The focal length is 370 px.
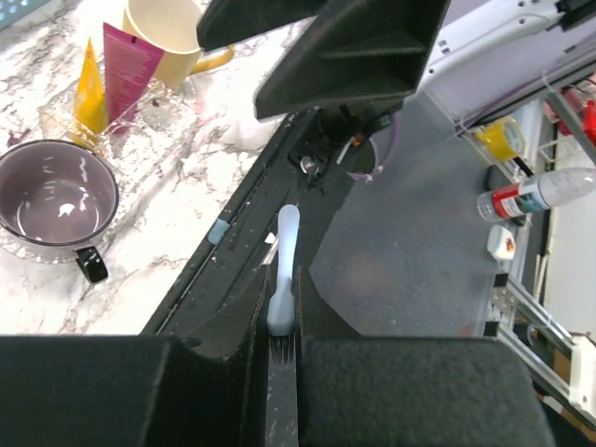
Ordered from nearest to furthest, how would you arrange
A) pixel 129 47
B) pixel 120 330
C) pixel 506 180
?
pixel 129 47, pixel 120 330, pixel 506 180

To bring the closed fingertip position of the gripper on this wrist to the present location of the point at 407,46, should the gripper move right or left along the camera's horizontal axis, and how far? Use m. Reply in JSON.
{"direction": "right", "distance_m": 0.054}

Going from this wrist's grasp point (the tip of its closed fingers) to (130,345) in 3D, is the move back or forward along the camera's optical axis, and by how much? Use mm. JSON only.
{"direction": "back", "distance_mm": 116}

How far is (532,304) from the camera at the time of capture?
748mm

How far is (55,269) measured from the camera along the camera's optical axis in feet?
1.157

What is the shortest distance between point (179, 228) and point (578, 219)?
2.841m

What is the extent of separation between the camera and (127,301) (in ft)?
1.248

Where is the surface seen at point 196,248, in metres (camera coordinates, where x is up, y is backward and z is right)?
(-0.024, -0.435, -0.124)

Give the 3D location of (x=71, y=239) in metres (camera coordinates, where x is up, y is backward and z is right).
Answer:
(-0.012, -0.355, -0.226)

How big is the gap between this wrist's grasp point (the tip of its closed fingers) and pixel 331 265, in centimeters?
38.6

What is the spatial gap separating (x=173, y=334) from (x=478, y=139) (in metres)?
0.756

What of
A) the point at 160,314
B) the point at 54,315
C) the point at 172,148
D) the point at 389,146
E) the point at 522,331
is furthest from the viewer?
the point at 522,331

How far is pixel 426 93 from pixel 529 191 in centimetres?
28.1

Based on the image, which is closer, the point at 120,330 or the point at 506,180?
the point at 120,330

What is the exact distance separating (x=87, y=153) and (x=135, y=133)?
0.110m

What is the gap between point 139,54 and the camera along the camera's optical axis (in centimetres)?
29.4

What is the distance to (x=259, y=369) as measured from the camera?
0.265ft

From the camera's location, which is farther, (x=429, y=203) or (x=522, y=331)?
(x=522, y=331)

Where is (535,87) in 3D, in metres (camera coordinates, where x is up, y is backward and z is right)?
(0.256, -0.655, 0.425)

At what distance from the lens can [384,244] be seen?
596mm

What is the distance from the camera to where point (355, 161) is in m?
0.601

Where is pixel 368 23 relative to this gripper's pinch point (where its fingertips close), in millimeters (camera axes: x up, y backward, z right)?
(103, 0, 34)

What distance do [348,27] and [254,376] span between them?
135 mm

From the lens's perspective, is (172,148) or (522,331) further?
(522,331)

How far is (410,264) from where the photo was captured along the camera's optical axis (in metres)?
0.618

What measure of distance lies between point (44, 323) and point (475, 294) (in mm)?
679

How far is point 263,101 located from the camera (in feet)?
0.506
